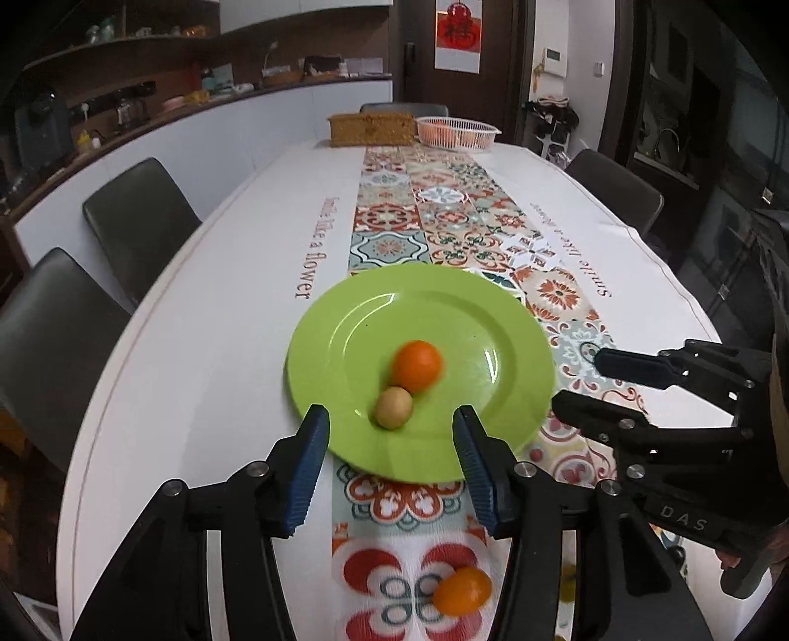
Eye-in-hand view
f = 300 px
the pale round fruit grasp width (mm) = 25
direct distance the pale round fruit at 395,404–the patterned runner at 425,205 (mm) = 377
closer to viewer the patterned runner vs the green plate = green plate
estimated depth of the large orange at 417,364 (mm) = 215
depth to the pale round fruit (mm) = 198
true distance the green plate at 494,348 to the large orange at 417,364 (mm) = 84
